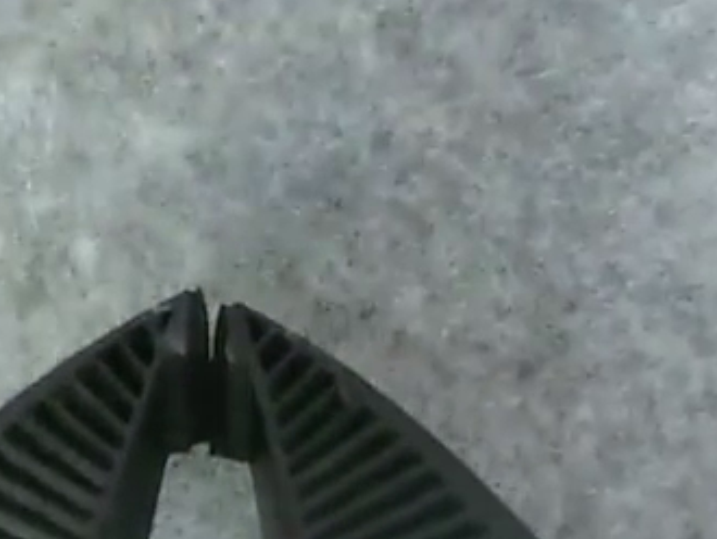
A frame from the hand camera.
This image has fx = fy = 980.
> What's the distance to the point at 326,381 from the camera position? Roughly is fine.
I'd say 12 cm.
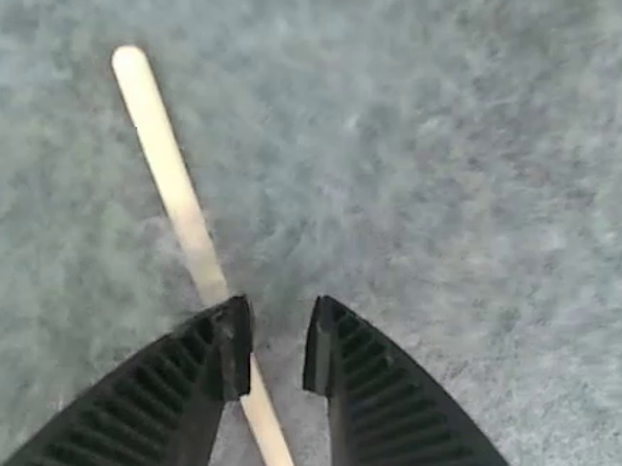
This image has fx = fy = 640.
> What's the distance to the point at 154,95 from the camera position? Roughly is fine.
I'd say 12 cm.
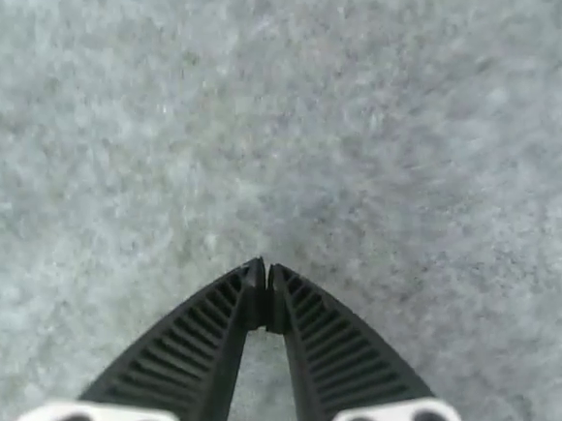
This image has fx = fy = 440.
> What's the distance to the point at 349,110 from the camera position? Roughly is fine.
I'd say 14 cm.
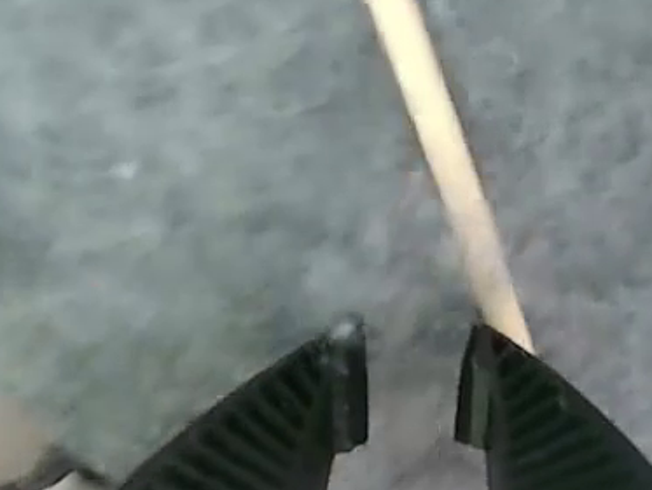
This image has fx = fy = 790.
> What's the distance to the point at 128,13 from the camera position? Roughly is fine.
I'd say 11 cm.
